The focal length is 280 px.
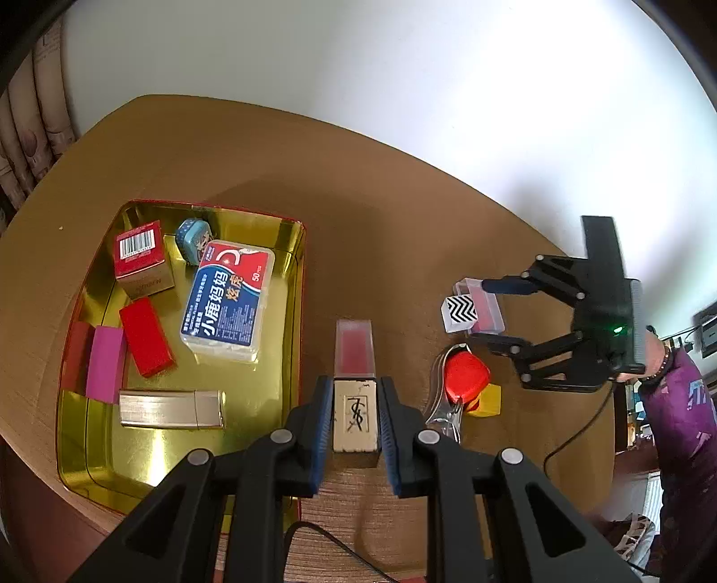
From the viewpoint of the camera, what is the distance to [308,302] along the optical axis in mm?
252

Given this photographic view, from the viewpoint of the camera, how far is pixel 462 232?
1.287 ft

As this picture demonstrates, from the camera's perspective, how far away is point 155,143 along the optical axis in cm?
27.5

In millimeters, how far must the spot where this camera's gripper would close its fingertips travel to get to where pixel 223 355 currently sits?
121

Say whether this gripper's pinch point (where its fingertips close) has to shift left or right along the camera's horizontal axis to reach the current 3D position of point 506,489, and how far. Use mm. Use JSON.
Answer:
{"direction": "right", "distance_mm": 41}

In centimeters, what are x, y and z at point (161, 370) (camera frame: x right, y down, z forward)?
(-15.7, 5.1, 18.1)

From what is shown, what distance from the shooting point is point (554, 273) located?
8.69 inches

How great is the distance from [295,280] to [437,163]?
0.409 meters

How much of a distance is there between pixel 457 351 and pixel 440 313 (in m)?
0.057

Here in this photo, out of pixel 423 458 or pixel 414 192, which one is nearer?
pixel 423 458

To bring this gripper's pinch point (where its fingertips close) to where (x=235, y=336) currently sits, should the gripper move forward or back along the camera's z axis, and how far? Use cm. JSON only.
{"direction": "forward", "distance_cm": 5.6}

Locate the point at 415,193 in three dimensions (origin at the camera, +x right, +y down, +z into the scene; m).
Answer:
(0.092, -0.172, 0.384)

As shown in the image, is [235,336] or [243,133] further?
[243,133]

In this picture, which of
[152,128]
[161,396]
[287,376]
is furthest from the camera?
[152,128]

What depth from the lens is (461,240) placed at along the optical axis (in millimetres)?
383

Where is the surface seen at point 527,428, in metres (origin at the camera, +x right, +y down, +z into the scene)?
(0.231, 0.160, 0.290)

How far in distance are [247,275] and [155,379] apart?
0.392 ft

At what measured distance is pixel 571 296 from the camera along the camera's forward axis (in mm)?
195

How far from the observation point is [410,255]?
0.322 metres

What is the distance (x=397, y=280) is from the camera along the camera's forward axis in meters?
0.300

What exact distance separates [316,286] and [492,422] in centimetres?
25.0

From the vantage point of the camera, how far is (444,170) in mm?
474

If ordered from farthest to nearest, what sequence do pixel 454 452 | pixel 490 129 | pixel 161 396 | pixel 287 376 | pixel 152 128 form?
pixel 490 129, pixel 152 128, pixel 287 376, pixel 161 396, pixel 454 452

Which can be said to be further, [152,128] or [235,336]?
[152,128]

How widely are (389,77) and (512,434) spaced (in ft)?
1.844

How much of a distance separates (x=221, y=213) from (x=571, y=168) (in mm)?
598

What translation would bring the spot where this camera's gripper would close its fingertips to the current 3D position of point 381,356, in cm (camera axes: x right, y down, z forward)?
(2.6, 1.1, 12.8)
